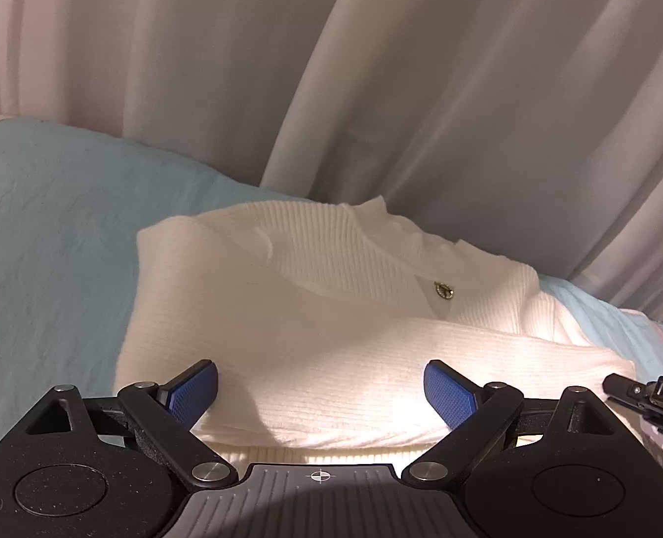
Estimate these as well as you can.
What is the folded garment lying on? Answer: A blue fabric surface
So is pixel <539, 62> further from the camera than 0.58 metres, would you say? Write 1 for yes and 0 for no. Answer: 0
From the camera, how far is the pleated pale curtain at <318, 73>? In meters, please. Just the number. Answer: 0.294
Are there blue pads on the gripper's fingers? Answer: Yes, one on each
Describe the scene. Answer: A folded cream ribbed garment with a small metallic piece on it lies on a blue fabric surface. Pale curtains hang behind it. A dark gripper with two blue-padded fingers reaches in from the bottom of the view.
